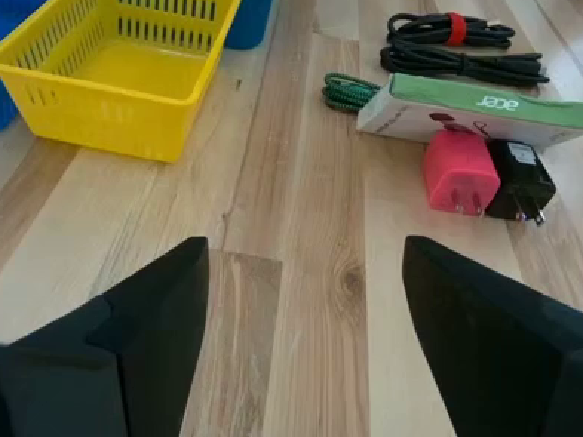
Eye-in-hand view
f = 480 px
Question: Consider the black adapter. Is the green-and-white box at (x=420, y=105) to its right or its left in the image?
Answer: left

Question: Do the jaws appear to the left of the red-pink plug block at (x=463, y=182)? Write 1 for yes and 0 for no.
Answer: 1

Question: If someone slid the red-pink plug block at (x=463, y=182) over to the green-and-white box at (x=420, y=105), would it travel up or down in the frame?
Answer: up

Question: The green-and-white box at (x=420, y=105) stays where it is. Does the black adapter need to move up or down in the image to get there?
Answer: up

